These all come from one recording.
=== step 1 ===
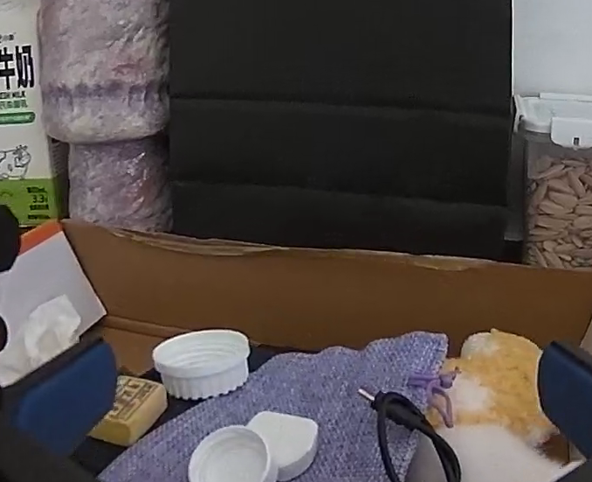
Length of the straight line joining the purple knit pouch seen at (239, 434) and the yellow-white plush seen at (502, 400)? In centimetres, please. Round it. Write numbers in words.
ten centimetres
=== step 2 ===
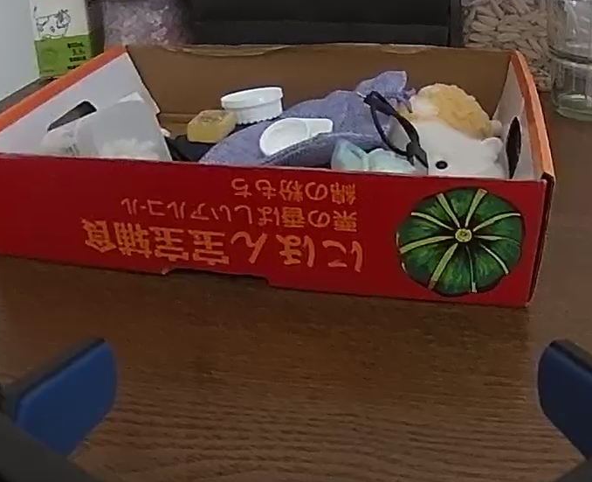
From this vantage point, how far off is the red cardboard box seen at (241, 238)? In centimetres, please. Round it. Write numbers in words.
thirty-two centimetres
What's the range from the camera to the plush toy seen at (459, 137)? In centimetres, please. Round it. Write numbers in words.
thirty-seven centimetres
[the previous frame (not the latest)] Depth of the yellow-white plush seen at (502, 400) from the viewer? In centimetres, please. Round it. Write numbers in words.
twenty-four centimetres
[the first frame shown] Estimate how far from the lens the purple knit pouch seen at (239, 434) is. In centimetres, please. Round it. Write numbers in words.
twenty-two centimetres
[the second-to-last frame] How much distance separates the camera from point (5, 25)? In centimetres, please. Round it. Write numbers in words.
fifty-three centimetres
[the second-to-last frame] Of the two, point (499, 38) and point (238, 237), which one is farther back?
point (238, 237)
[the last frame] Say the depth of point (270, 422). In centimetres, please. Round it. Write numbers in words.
twenty-six centimetres
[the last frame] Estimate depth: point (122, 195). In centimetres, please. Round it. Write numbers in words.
thirty-three centimetres
